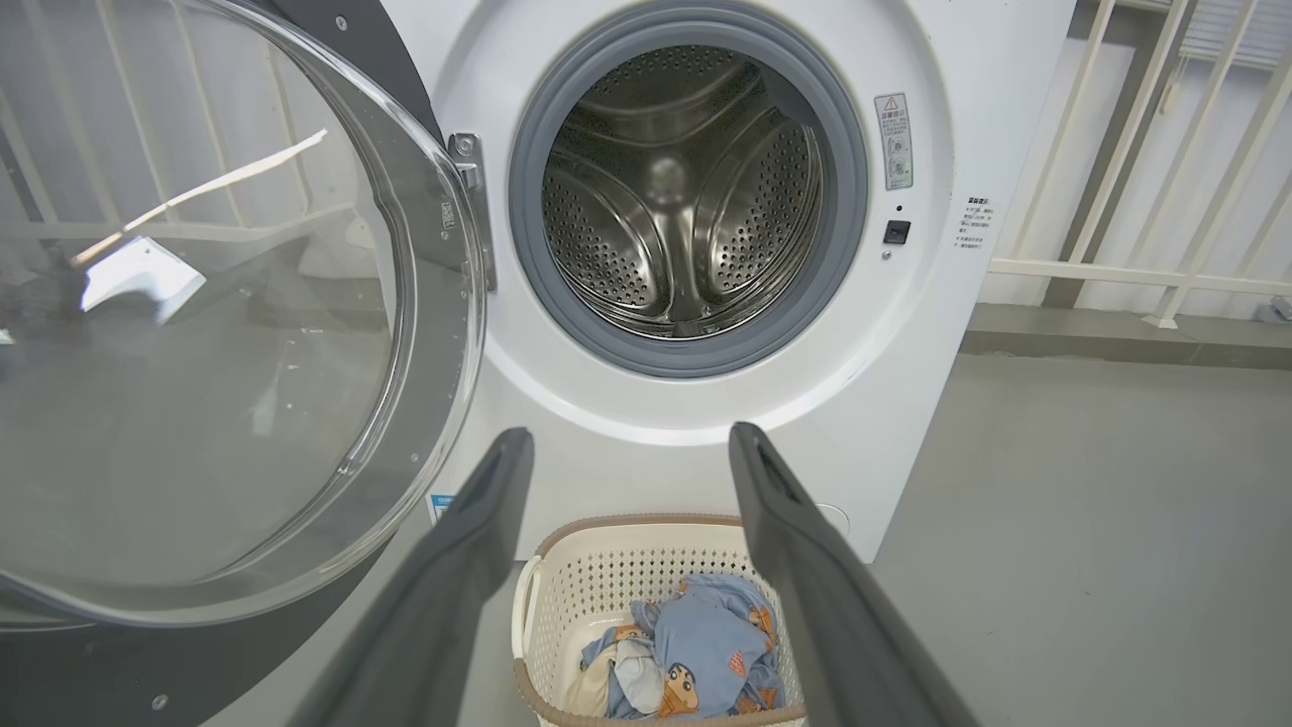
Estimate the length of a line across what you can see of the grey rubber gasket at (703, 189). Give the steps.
Real span ≈ 31.6 cm
Edges: (509, 189), (866, 189)
Apparent span = 866 - 509 = 357 px
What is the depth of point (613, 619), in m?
0.575
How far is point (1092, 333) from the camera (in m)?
1.305
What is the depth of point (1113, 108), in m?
1.169
